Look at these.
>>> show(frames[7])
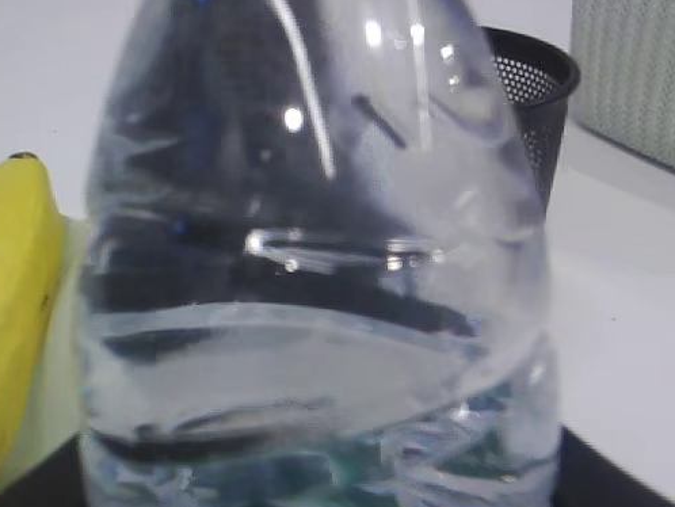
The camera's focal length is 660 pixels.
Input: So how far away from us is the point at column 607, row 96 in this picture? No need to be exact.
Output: Seen from the camera, the point at column 607, row 96 lies at a depth of 38 cm.
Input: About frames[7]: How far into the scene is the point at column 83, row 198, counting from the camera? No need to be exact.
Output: The point at column 83, row 198 is at a depth of 33 cm.
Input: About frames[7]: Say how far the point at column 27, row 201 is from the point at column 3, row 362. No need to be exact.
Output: The actual distance between the point at column 27, row 201 and the point at column 3, row 362 is close to 5 cm.
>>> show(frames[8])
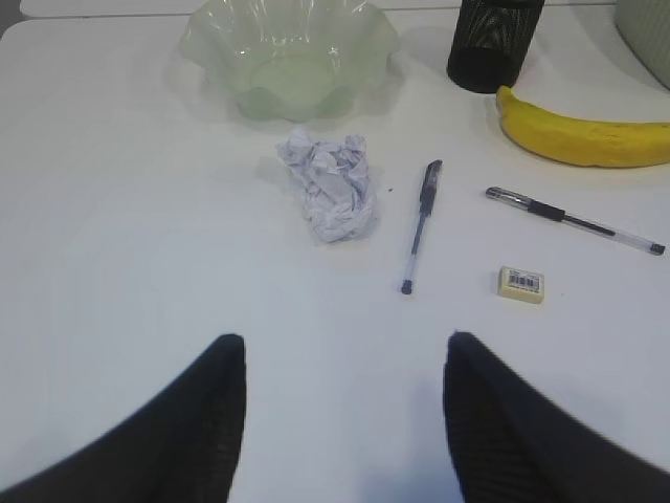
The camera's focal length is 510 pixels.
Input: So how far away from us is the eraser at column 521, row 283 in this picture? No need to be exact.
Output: The eraser at column 521, row 283 sits 40 cm from the camera.
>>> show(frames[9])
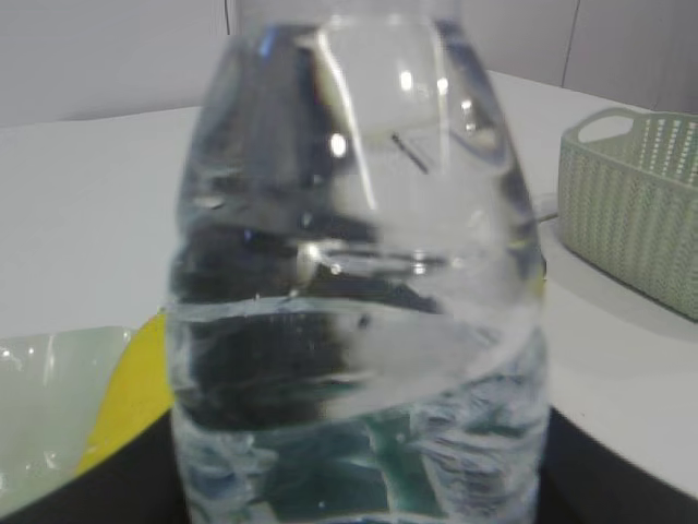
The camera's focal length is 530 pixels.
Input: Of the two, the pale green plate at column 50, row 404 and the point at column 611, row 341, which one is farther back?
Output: Between the point at column 611, row 341 and the pale green plate at column 50, row 404, the one that lies farther from the camera is the point at column 611, row 341.
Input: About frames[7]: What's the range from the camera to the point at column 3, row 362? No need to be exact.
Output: From the look of it, the point at column 3, row 362 is 17 cm from the camera.
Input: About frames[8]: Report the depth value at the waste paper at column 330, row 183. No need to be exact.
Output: Seen from the camera, the waste paper at column 330, row 183 lies at a depth of 42 cm.
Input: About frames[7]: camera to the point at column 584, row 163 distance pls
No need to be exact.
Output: The distance between the lens and the point at column 584, row 163 is 38 cm.
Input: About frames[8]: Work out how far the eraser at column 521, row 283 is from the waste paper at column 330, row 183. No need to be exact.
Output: In the real scene, the eraser at column 521, row 283 and the waste paper at column 330, row 183 are separated by 17 cm, point to point.
